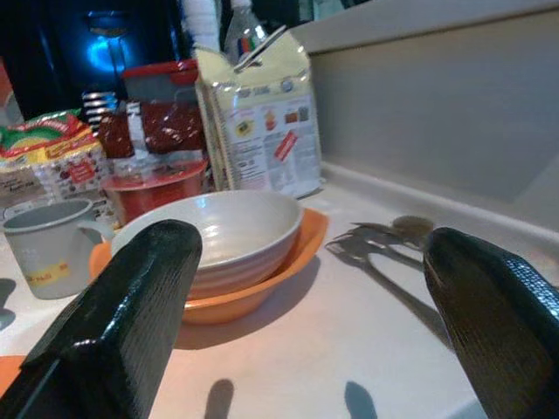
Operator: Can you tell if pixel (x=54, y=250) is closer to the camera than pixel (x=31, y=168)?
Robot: yes
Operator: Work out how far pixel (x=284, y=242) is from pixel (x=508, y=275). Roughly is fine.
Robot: It's about 192 mm.
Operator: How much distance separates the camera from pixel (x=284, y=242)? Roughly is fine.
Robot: Approximately 256 mm.
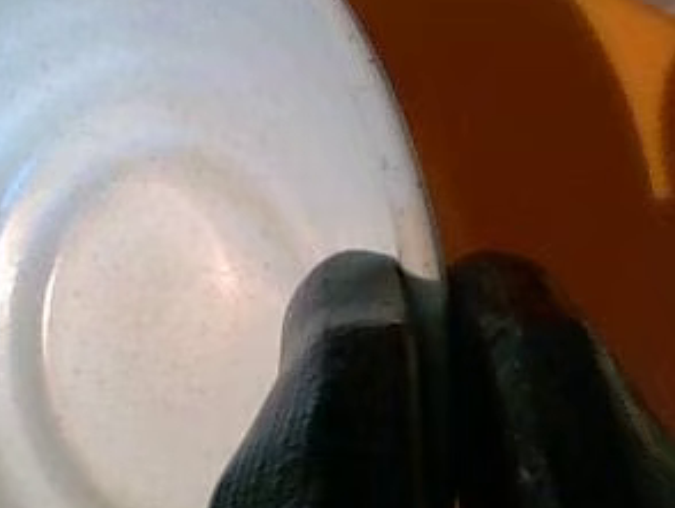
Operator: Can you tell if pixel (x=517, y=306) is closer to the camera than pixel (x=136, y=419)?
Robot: yes
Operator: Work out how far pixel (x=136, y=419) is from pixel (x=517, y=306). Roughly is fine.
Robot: It's about 106 mm.
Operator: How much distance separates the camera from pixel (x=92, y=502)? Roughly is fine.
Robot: Approximately 173 mm.
